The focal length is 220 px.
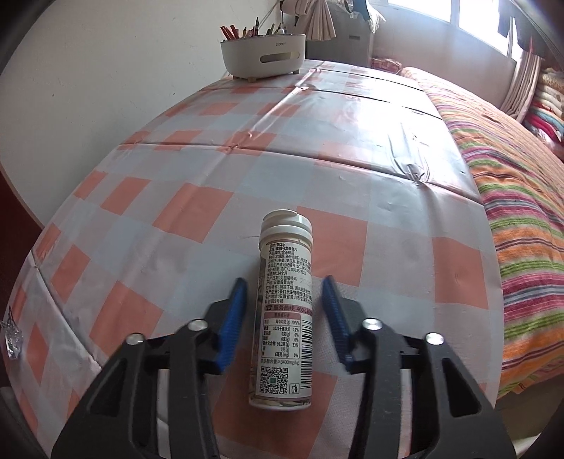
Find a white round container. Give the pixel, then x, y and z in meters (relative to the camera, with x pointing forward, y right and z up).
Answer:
(262, 56), at (0.375, -0.047, 0.399)

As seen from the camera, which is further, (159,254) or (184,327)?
(159,254)

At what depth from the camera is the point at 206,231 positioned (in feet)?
0.52

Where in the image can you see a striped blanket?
[511, 197]

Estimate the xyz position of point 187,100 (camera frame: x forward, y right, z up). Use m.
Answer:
(0.382, -0.211, 0.288)

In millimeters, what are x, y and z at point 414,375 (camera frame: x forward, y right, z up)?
(58, 50, -55)

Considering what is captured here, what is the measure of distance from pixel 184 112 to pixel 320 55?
5.720 ft

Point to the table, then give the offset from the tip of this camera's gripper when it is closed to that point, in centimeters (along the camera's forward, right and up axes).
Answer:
(176, 169), offset (8.5, -12.0, 10.5)

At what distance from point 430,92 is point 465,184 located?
0.59 m

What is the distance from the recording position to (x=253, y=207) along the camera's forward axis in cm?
17.1

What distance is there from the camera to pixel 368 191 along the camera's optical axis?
17.7cm

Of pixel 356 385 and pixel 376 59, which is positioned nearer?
pixel 356 385

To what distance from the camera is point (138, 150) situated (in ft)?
0.85

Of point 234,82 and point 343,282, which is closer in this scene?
point 343,282

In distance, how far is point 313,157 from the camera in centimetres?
21.0

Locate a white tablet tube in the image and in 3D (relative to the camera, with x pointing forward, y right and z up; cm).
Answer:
[285,314], at (9.2, 0.1, -3.7)

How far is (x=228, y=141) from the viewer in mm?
242

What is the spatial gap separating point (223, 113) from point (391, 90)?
15.53 inches

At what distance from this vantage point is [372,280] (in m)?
0.13

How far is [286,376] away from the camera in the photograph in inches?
2.97

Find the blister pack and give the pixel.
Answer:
(12,335)

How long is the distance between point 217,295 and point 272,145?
17.1cm
